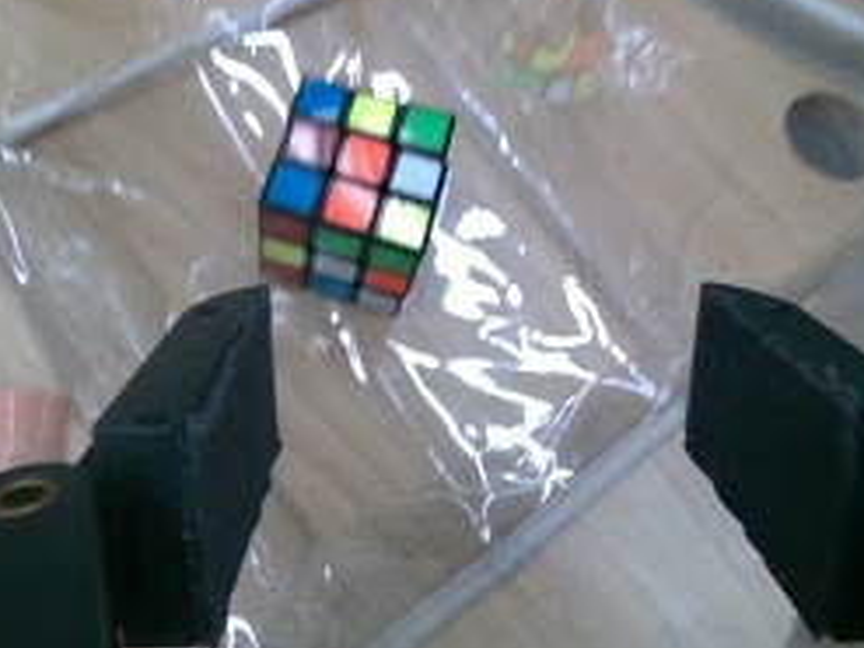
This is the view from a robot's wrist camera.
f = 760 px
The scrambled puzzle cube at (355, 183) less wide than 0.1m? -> Yes
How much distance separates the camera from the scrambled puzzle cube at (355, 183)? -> 0.247m
